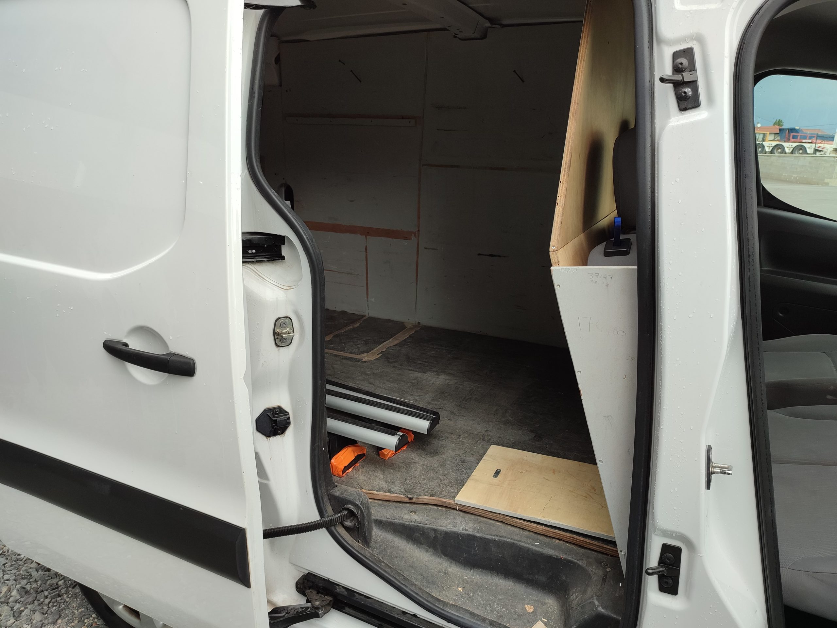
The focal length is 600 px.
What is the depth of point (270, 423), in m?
1.263
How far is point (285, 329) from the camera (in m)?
1.214
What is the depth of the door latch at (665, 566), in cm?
91.0
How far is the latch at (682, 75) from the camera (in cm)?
85.0
